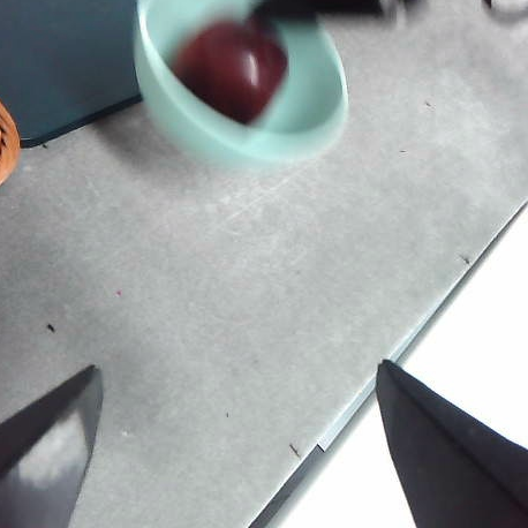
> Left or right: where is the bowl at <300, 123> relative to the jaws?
right
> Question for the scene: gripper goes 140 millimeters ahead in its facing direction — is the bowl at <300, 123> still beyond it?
Yep
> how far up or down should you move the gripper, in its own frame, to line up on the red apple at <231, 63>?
67 millimeters up
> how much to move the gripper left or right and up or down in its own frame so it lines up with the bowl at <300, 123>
37 millimeters right, 30 millimeters up
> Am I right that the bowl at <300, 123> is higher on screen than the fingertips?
Yep
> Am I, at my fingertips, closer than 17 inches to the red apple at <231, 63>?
Yep
